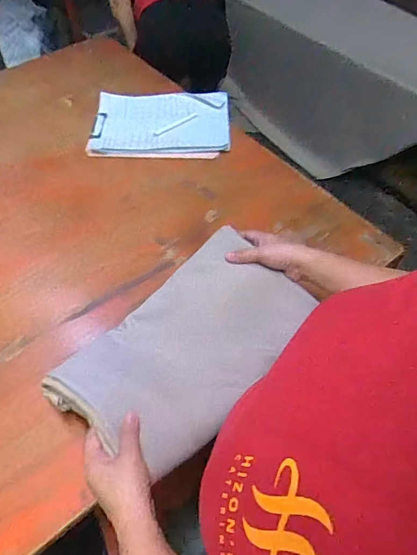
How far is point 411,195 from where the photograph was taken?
2.033 m

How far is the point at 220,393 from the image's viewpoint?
0.562 metres

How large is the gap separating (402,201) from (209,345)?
1.819m

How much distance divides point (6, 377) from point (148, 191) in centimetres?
48.8

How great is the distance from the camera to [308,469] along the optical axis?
0.222m

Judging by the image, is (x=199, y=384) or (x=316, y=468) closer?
(x=316, y=468)

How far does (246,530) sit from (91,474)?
0.935 feet

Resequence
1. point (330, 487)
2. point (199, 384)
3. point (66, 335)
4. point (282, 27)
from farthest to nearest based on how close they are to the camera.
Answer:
point (282, 27)
point (66, 335)
point (199, 384)
point (330, 487)

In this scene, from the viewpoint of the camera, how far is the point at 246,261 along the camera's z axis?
642 mm

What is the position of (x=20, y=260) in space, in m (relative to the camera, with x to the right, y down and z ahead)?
(-0.369, -0.033, 0.797)

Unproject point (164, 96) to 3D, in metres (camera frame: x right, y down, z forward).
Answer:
(-0.115, -0.477, 1.066)

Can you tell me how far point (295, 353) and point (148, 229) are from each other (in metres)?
0.579

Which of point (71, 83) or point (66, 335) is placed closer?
point (66, 335)

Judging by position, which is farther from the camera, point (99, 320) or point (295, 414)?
point (99, 320)

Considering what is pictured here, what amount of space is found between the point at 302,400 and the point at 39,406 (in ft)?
1.560

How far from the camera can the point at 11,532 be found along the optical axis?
526 millimetres

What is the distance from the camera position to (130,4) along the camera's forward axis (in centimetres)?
170.0

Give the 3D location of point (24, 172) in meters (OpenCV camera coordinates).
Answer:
(-0.432, -0.249, 0.954)

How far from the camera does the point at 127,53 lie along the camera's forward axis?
1170 mm

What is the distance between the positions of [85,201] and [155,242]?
20.6cm

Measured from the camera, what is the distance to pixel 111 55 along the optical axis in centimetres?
117.2

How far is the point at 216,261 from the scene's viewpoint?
656 mm

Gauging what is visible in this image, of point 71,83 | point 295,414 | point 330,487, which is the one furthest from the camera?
point 71,83
